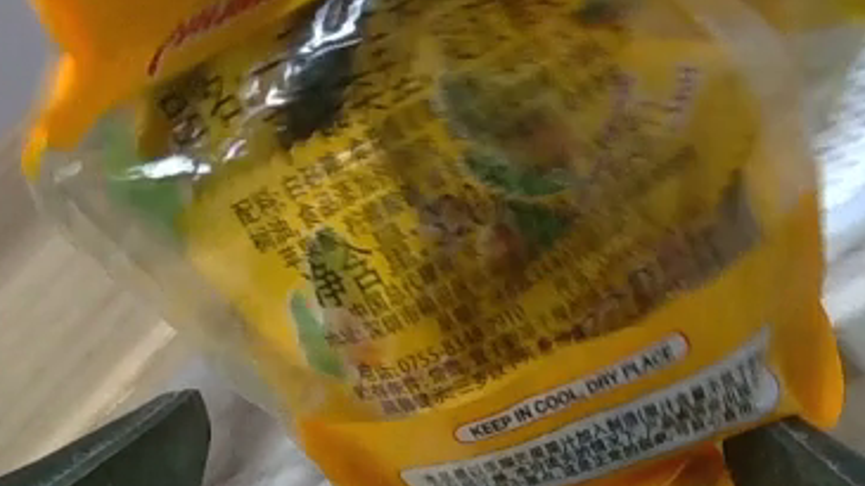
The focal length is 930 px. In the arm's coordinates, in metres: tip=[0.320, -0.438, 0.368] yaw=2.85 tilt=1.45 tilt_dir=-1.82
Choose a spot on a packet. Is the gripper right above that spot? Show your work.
Packet: pixel (430, 105)
Where the gripper would land: (461, 417)
Gap right in the picture ≈ 0.022 m, after correcting for the viewing angle (in raw pixels, the point is left of the landing spot)
Gap up in the picture ≈ 0.002 m
Picture right, in the arm's axes = (cos(yaw), sin(yaw)) = (cos(2.85), sin(2.85)) = (-0.958, 0.287)
Picture up, in the arm's axes = (-sin(yaw), cos(yaw)) = (-0.287, -0.958)
Move = gap right × picture right + gap up × picture up = 0.022 × (-0.958, 0.287) + 0.002 × (-0.287, -0.958) = (-0.022, 0.004) m
Target = tip + move = (0.320, -0.438) + (-0.022, 0.004) = (0.298, -0.434) m
Distance to move = √((-0.022)² + 0.004²) = 0.022 m
Lined up (within 0.02 m)? 0.022 ≥ 0.02, so no
